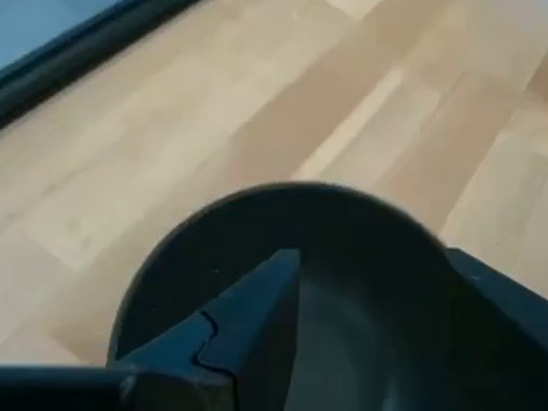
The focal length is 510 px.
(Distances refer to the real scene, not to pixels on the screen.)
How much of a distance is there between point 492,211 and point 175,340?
0.311m

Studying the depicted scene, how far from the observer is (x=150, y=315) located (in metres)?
0.207

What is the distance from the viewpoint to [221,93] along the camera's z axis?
354 mm

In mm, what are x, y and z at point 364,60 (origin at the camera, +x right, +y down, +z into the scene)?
(71, -114, 391)

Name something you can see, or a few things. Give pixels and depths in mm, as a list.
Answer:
- lone bowl (351,244): 248 mm

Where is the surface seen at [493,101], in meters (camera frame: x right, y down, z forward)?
(0.175, -0.083, 0.387)

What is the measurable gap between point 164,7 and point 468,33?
0.255 m

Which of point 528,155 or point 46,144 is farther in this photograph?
point 528,155

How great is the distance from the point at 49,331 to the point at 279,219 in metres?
0.127

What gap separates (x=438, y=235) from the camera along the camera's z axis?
0.319m

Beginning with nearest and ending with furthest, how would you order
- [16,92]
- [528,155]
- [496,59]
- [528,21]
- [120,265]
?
[120,265], [16,92], [528,155], [496,59], [528,21]

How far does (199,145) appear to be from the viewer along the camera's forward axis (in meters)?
0.330

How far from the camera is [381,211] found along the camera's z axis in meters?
0.234

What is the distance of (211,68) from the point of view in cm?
36.4

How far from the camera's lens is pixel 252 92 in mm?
358

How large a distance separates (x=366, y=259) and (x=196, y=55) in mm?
205

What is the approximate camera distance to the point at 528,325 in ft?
0.223
